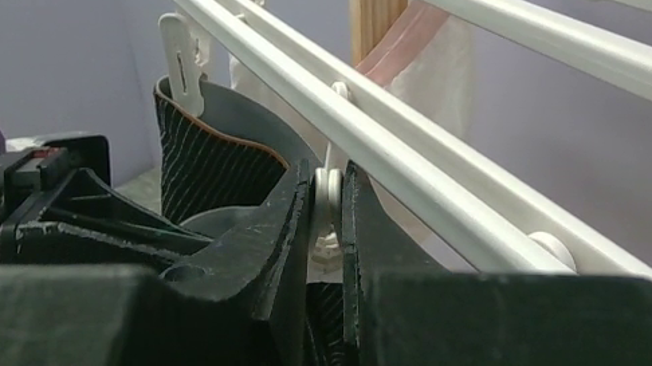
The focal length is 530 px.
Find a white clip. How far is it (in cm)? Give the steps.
Position in the image: (185, 46)
Opposite edges: (168, 67), (209, 60)
Apparent size = √((209 - 168)² + (67 - 60)²) = 42 px
True size ≈ 2.0 cm
Distance = focal length · true size / apparent size = 530 · 2.0 / 42 = 25.2 cm
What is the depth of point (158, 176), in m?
0.987
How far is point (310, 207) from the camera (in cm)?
11.8
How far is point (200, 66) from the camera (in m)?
0.257
